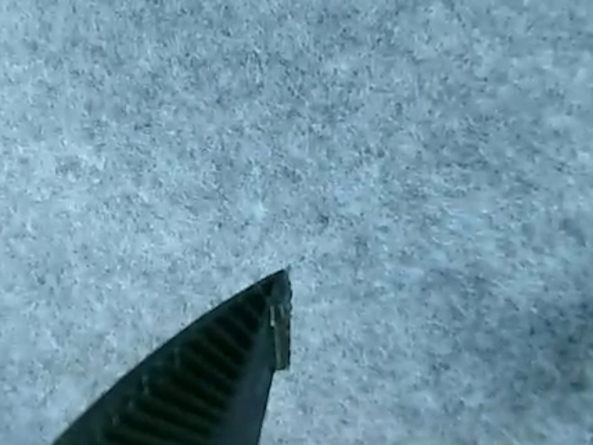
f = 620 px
Input: I'd like to know the distance between the point at [478, 379] and the point at [103, 241]. (Unit: inches)
Output: about 3.8 in
Input: I'd like to know the distance between the point at [207, 291] and the point at [523, 387]. (Unit: inches)
Output: about 2.9 in
Input: I'd like to know the distance between the point at [366, 161] and the point at [549, 11]. (Unit: inches)
Output: about 1.8 in
Input: How far back from the lens is the point at [103, 241]? (Unit: inches)
Output: about 6.3 in
Input: What is the depth separation between the point at [549, 11] and the point at [207, 291], the farther of the two? (Unit: inches)
Output: about 1.4 in
